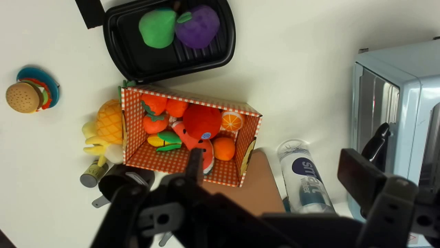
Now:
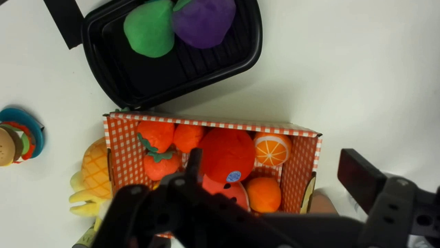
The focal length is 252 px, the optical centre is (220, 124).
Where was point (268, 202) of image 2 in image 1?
[226, 154]
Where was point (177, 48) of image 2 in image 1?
[175, 42]
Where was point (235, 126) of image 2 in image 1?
[211, 105]
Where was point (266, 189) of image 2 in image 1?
[226, 145]
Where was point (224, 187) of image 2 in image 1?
[199, 142]
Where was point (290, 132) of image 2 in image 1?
[244, 112]
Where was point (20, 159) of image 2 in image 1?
[40, 108]
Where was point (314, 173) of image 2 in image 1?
[255, 137]
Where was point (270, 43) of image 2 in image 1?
[239, 48]
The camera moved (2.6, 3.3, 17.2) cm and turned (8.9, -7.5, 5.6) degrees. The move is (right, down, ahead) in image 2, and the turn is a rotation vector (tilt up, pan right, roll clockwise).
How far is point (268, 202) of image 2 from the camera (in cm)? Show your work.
In image 1: (226, 154)
Lens distortion: small
Without the rotation = (226, 154) rotated by (-8.9, 7.5, -5.6) degrees = (265, 193)
Shift in y = 193 − 202 = -9 px, too small to triangulate
Estimated depth ≈ 36.8 cm
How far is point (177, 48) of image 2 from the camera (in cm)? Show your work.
In image 1: (175, 42)
Lens distortion: small
Without the rotation = (175, 42) rotated by (-8.9, 7.5, -5.6) degrees = (204, 87)
Shift in y = 87 − 48 = 39 px
Pixels from centre = 87 − 124 = -37 px
Depth = (focal length × move down − pixels from centre × move ahead) ÷ shift = (252 × 3.3 − (-37) × 17.2) ÷ 39 = (831.6 − (-636.4)) ÷ 39 = 1468 ÷ 39 = 37.6 cm
